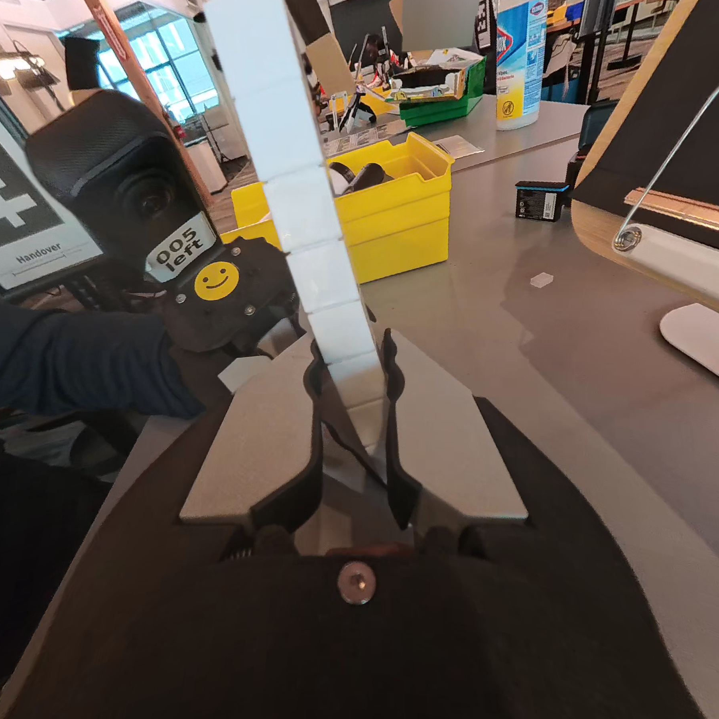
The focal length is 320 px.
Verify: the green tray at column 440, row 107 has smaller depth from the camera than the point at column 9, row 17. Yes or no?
yes

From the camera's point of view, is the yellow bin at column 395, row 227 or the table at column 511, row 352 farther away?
the yellow bin

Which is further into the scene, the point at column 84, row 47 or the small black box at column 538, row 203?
the point at column 84, row 47

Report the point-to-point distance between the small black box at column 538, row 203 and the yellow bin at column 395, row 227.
about 181 mm

